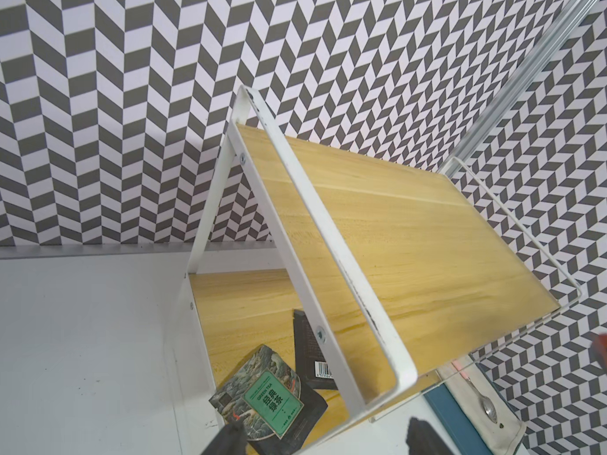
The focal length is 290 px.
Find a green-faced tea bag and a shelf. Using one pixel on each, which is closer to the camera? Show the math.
Green-faced tea bag: pixel (269, 398), depth ≈ 27.0 cm
Shelf: pixel (414, 251), depth ≈ 22.3 cm
Depths: 22.3 < 27.0
Closer to the camera: shelf
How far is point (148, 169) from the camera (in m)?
0.427
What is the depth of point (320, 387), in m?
0.302
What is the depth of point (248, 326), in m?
0.309
